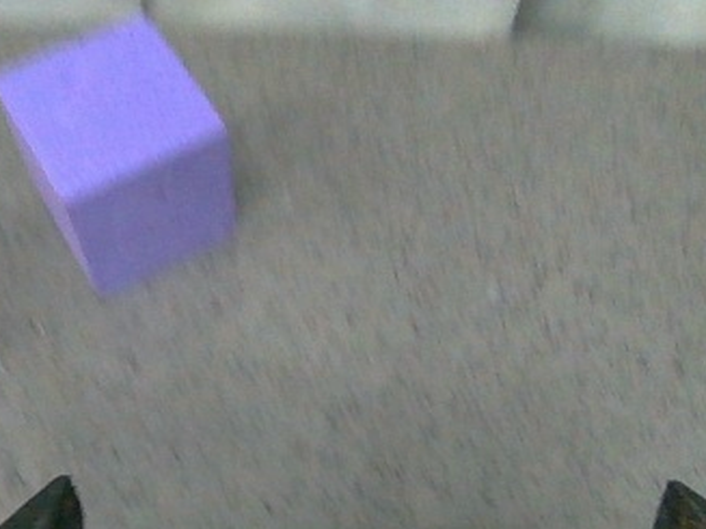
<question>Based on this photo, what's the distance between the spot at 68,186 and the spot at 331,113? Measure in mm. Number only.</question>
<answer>158</answer>
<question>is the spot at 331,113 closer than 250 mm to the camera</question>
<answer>no</answer>
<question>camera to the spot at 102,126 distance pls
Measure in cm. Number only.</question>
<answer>30.4</answer>
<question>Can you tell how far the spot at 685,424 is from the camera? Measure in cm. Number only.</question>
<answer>34.3</answer>
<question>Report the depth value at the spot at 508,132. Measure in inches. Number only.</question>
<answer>16.6</answer>
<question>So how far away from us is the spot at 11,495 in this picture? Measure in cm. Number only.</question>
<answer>28.9</answer>
